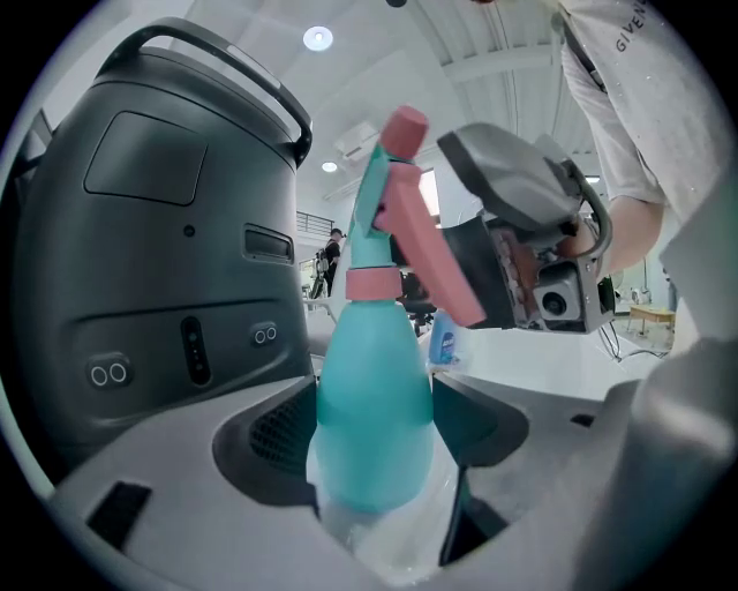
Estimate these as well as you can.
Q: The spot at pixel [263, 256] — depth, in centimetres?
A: Close to 27.2 cm.
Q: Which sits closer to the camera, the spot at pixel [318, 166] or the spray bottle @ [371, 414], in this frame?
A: Going with the spray bottle @ [371, 414].
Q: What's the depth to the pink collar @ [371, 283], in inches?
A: Around 3.1 in.
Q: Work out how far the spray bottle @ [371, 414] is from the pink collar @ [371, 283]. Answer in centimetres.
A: My estimate is 5.8 cm.
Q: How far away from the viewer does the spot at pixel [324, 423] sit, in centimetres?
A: It's about 7.2 cm away.
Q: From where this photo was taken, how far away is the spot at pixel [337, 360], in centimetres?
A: It's about 7.6 cm away.
